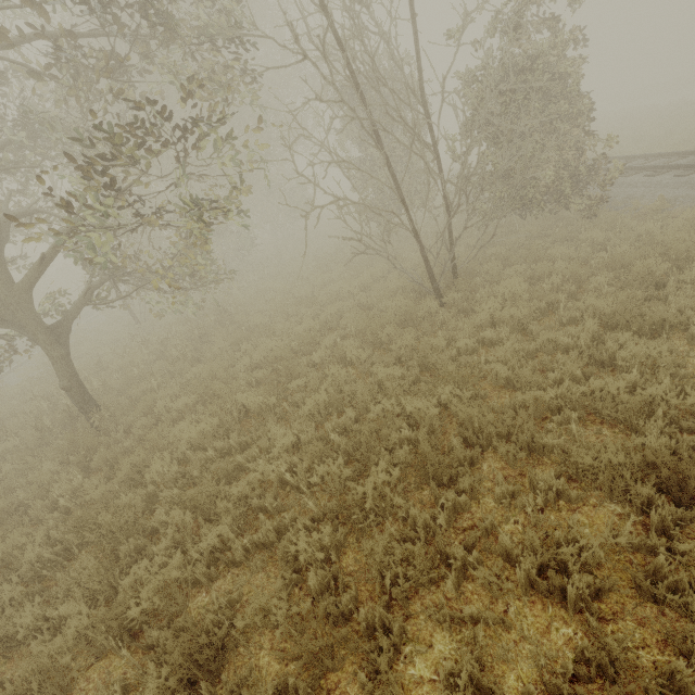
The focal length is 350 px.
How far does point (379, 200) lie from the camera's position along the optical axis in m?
13.8

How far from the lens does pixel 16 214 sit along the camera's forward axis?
24.8 ft

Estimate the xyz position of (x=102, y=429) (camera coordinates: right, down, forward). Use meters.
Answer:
(-5.44, 1.82, 7.71)

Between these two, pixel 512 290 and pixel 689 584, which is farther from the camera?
pixel 512 290

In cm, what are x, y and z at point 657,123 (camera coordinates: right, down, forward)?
(1895, -1370, 2123)

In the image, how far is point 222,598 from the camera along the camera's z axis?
366 centimetres

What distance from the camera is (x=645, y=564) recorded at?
122 inches

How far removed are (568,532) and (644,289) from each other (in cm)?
525

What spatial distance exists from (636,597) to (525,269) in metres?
7.35

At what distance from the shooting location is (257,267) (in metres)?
18.0

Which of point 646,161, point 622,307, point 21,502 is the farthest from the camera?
point 646,161

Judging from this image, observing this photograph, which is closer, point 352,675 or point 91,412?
point 352,675

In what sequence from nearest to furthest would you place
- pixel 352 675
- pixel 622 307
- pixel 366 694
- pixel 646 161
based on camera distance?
pixel 366 694 < pixel 352 675 < pixel 622 307 < pixel 646 161

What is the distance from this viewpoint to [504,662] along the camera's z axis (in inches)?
111

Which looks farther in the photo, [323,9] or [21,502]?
[21,502]

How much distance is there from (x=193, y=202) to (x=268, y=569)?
16.9 feet

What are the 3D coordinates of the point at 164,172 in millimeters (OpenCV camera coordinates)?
(-8413, -8063, 15977)

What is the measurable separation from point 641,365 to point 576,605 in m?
3.84

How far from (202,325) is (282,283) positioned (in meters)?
3.27

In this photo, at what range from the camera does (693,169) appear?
10.2 m

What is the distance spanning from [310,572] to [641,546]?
3137 mm

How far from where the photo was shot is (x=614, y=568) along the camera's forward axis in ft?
10.3

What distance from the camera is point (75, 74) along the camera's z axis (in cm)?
635
